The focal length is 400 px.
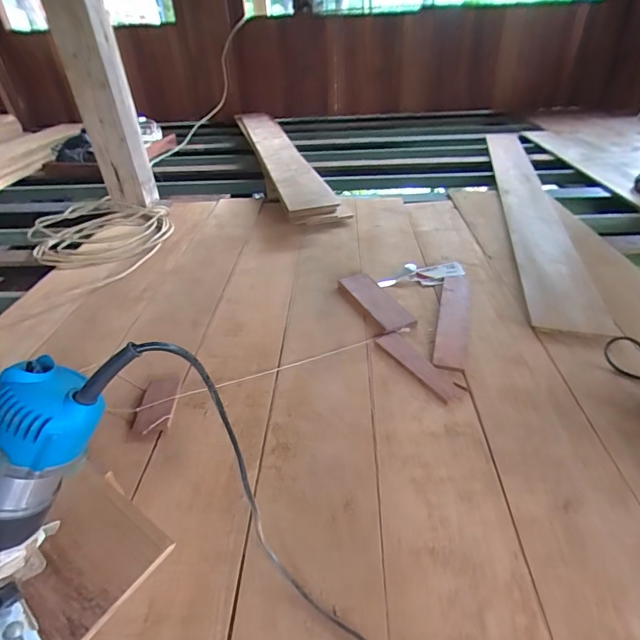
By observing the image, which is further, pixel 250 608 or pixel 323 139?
pixel 323 139

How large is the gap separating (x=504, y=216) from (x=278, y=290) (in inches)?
32.76

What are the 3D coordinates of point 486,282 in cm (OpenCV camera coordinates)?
(44.9, -10.1, 108.8)

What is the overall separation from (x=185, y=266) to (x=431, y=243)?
77.0 centimetres

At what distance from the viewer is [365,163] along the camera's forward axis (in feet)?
6.494

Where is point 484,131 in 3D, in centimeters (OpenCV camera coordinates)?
(91.5, -104.9, 224.4)

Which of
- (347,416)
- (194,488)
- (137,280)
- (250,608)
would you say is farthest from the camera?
(137,280)

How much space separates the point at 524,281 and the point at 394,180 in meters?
1.022

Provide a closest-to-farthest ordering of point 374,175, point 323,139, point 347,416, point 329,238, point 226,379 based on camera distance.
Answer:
1. point 347,416
2. point 226,379
3. point 329,238
4. point 374,175
5. point 323,139

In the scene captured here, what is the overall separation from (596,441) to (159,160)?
83.98 inches

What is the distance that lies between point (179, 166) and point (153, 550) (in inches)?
76.85

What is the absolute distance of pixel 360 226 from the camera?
1420mm

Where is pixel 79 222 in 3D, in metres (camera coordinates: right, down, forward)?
(-0.892, -0.361, 1.496)

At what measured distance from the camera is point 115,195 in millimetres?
1539

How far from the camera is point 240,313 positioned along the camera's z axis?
1.024 m

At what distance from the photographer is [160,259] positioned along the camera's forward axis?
4.141 feet

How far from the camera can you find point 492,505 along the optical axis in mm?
604

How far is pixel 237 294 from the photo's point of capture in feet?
3.546

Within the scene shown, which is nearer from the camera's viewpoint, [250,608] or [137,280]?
[250,608]

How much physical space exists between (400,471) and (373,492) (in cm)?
6.0

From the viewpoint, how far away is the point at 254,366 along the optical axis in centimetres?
86.9

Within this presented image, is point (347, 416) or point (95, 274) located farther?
point (95, 274)

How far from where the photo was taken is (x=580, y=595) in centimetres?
50.5
